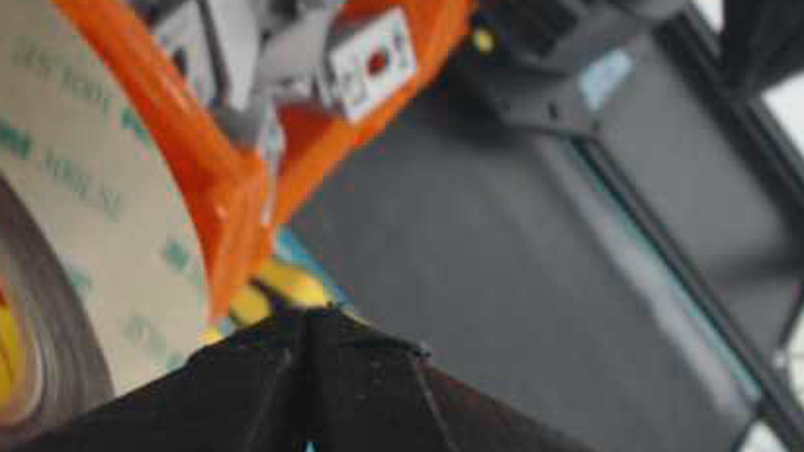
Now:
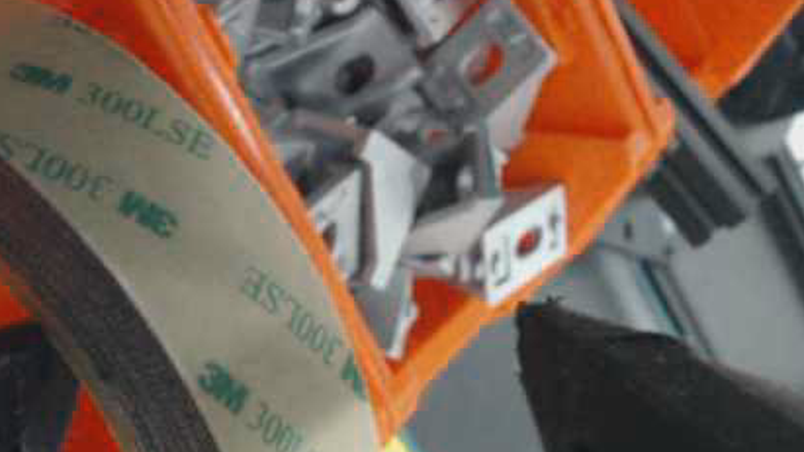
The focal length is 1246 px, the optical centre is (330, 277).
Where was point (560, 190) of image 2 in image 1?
[398, 12]
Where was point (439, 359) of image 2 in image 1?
[312, 175]
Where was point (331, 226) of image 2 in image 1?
[179, 51]
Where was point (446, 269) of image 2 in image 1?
[303, 91]
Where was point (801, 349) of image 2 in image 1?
[745, 206]
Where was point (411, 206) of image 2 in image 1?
[255, 33]
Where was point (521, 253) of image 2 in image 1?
[372, 73]
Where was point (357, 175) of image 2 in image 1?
[193, 3]
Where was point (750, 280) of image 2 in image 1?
[685, 147]
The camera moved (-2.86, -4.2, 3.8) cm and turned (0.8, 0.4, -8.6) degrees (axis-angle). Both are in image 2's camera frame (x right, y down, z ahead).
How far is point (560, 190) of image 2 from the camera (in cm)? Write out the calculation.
In image 1: (398, 12)
Lens distortion: small
With the camera's turn undone = (398, 12) rotated by (-0.8, -0.4, 8.6) degrees = (427, 43)
Parallax in y = 43 - 190 = -147 px
Pixels from centre = 43 - 277 = -234 px
Depth = (focal length * move down - pixels from centre * move ahead) / parallax = (1246 * (-4.2) - (-234) * 3.8) / (-147) = (-5233.2 - (-889.2)) / (-147) = -4344 / (-147) = 29.6 cm
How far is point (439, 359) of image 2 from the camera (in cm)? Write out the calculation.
In image 1: (312, 175)
Lens distortion: small
With the camera's turn undone = (312, 175) rotated by (-0.8, -0.4, 8.6) degrees = (317, 190)
Parallax in y = 190 - 359 = -169 px
Pixels from centre = 190 - 277 = -87 px
Depth = (focal length * move down - pixels from centre * move ahead) / parallax = (1246 * (-4.2) - (-87) * 3.8) / (-169) = (-5233.2 - (-330.6)) / (-169) = -4902.6 / (-169) = 29.0 cm
